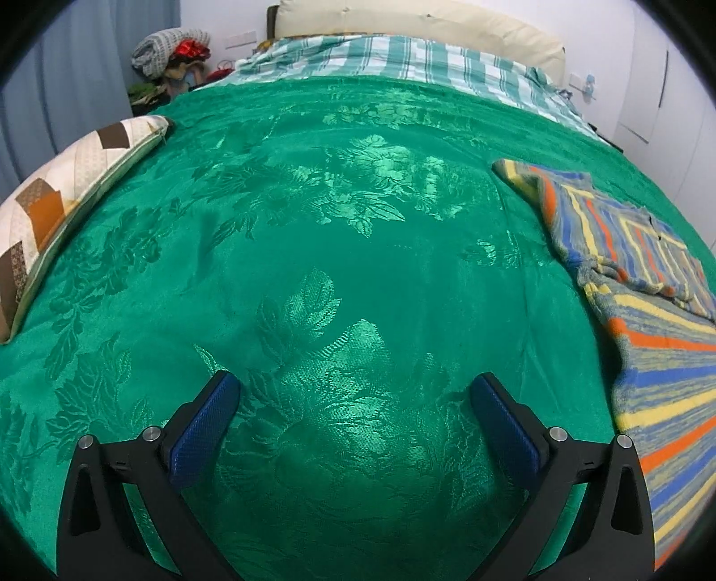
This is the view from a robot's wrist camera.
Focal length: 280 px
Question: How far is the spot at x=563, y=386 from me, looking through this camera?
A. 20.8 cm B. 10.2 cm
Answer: B.

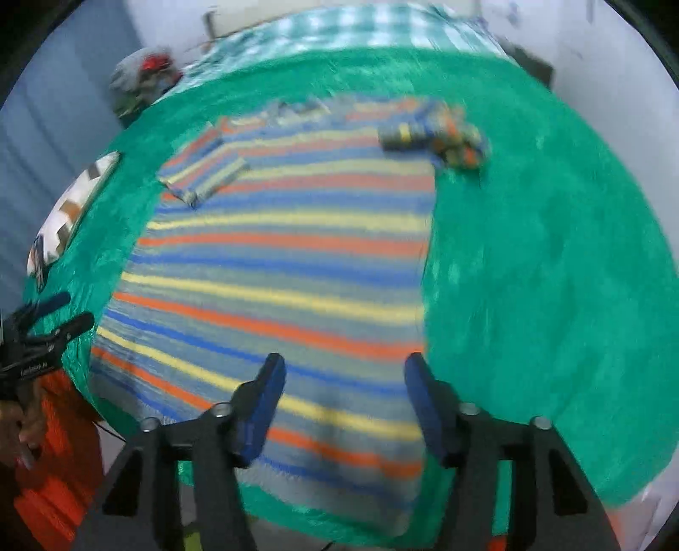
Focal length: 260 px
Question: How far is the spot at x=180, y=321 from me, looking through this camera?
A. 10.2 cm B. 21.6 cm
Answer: B.

